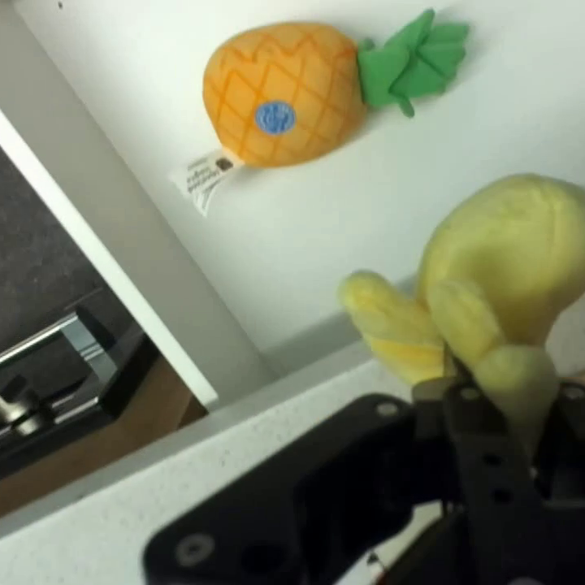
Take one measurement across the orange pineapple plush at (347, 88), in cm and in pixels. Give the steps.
Physical span ≈ 15.9 cm
Endpoints: (204, 101), (450, 80)
Span in the image = √((450 - 204)² + (101 - 80)²) = 247 px
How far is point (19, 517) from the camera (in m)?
0.368
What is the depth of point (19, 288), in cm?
122.9
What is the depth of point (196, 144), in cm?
42.1
